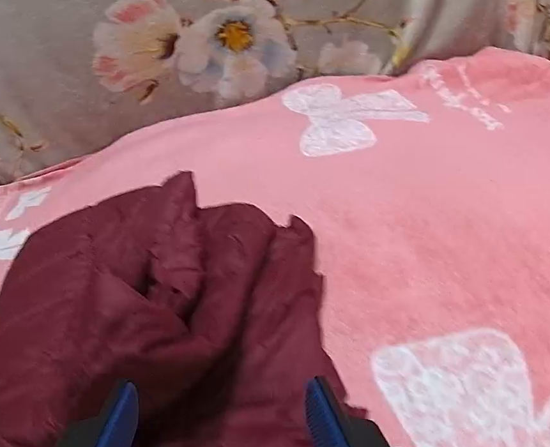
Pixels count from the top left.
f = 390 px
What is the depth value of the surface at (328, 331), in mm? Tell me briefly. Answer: The depth of the surface at (328, 331) is 289 millimeters.
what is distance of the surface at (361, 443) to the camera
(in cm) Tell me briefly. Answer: The surface at (361, 443) is at a depth of 7.9 centimeters.
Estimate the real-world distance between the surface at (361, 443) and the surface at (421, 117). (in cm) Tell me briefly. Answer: distance from the surface at (361, 443) to the surface at (421, 117) is roughly 57.8 centimeters
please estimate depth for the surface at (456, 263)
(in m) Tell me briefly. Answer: From the viewpoint of this photo, the surface at (456, 263) is 0.315 meters away.
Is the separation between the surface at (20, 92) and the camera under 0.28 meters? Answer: No
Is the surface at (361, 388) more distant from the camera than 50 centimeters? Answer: No
